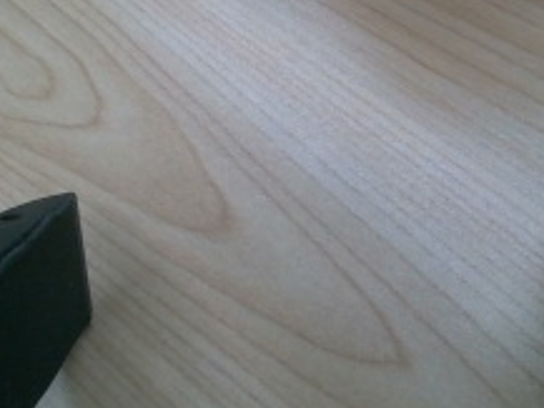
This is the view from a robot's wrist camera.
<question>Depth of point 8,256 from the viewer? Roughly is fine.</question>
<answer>around 7cm</answer>
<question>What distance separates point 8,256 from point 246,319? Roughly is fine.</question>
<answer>around 4cm</answer>
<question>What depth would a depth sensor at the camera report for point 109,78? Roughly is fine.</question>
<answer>around 12cm</answer>
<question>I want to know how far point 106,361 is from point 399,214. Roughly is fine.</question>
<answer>around 6cm</answer>
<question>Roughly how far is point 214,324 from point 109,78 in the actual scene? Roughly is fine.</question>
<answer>around 6cm</answer>
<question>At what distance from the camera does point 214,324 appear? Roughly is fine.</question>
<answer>around 10cm</answer>
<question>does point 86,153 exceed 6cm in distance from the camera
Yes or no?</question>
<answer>yes</answer>
